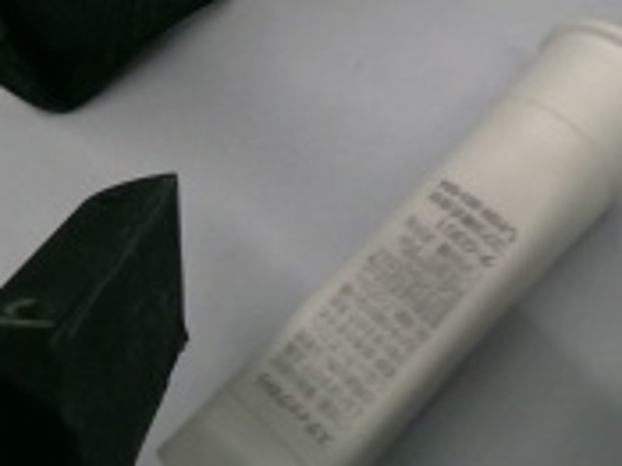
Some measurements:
When you look at this picture and think about how far things are from the camera, which would you say is nearer, the spot at (428, 136) or the spot at (342, 375)? -> spot at (342, 375)
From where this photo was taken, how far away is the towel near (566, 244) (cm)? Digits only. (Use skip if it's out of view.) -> skip
I'd like to know the distance between the spot at (613, 371) and the spot at (161, 425). I need it in cm. Digits only. -> 6.8
